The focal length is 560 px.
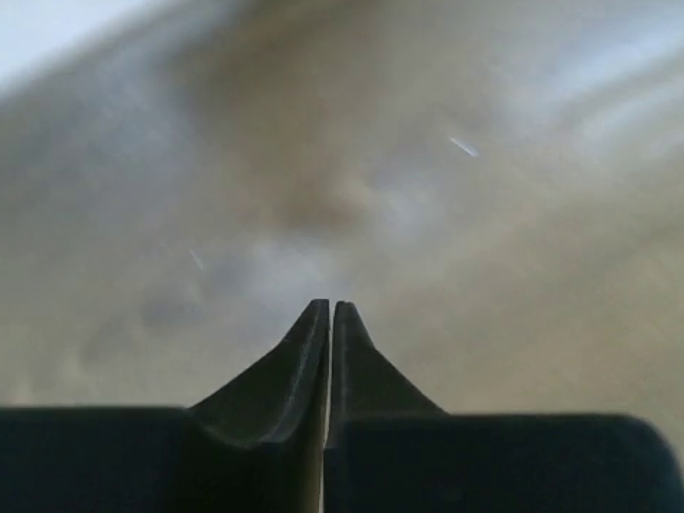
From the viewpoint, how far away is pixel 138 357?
194mm

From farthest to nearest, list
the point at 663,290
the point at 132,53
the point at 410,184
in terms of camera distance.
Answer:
the point at 663,290
the point at 410,184
the point at 132,53

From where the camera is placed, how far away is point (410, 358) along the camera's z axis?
205mm

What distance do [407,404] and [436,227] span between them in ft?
0.364

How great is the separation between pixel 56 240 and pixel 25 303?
0.025m

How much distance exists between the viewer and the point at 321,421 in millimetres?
86

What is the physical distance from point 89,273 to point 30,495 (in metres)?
0.161

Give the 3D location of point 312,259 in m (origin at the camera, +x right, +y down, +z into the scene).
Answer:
(-0.010, 0.001, 0.185)

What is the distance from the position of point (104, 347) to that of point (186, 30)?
106 mm

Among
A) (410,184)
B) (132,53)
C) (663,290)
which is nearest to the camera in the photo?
(132,53)

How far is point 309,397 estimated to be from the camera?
0.087 m

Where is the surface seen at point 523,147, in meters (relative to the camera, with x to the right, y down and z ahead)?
(0.058, -0.035, 0.177)

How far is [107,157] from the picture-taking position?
16.5 cm

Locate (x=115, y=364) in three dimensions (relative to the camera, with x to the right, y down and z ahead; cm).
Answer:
(-7.7, 3.7, 19.4)

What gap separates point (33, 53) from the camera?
152 millimetres

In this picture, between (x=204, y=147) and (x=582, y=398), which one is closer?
(x=204, y=147)

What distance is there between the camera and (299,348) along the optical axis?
0.107 metres

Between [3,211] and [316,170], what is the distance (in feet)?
0.310

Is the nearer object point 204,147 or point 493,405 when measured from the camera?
point 204,147

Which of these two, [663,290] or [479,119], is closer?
[479,119]

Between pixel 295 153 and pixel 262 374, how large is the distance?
91mm

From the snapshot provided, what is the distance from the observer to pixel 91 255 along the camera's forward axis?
17.7 centimetres

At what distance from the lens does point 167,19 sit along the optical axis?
0.151 m
